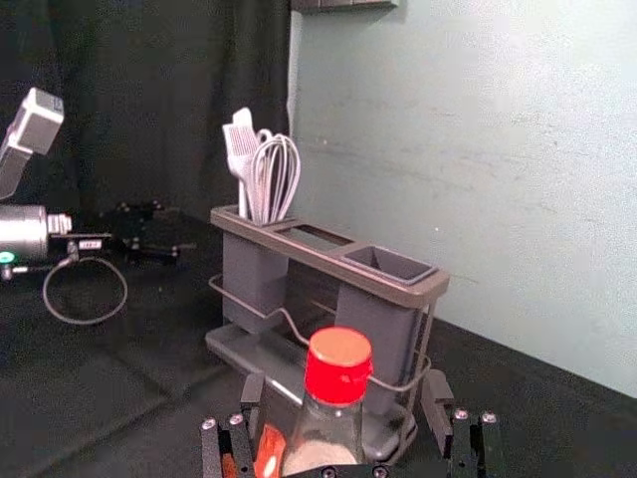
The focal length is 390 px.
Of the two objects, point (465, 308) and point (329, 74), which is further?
point (329, 74)

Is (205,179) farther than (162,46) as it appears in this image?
Yes

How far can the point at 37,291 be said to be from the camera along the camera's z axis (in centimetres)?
51.9

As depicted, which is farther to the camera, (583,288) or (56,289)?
(583,288)

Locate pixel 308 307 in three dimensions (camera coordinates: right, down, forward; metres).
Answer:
(-0.014, 0.097, 0.566)

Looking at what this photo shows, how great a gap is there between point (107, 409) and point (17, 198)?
23.44 inches

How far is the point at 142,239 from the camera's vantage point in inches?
17.63

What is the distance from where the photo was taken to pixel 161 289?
56.2 cm

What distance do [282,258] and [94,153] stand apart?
2.069 feet

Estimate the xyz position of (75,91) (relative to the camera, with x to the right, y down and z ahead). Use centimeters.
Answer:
(-47.2, -29.0, 75.6)

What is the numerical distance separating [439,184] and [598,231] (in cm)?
29.4

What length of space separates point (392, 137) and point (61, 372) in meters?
0.731

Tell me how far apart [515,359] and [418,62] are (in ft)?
1.972

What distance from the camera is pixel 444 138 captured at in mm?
797

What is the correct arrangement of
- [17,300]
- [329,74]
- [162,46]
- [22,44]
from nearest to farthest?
[17,300]
[22,44]
[162,46]
[329,74]

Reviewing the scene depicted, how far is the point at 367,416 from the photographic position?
0.344 metres

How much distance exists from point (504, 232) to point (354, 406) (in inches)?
27.26

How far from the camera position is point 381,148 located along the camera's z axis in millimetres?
888

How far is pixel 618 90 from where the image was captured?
0.612 meters

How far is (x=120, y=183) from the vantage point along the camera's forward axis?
34.13 inches

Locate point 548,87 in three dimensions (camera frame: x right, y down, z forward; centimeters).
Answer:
(39.8, -26.3, 66.8)

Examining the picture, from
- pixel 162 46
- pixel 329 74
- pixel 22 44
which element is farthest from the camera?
pixel 329 74

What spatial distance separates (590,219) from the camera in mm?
673
